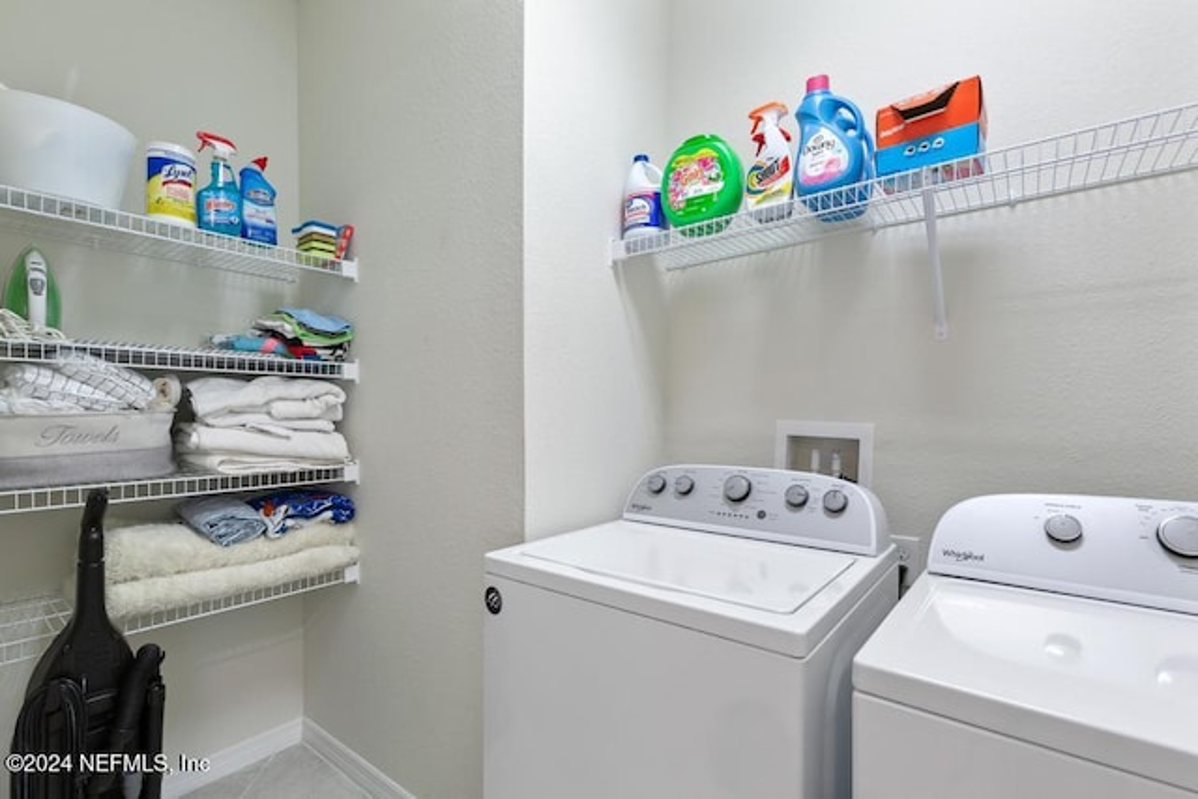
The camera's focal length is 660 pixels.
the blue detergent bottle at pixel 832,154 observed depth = 137 cm.
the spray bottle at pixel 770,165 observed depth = 148 cm.
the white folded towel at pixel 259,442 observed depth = 173 cm.
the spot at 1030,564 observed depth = 117 cm.
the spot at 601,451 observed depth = 171 cm.
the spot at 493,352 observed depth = 157 cm.
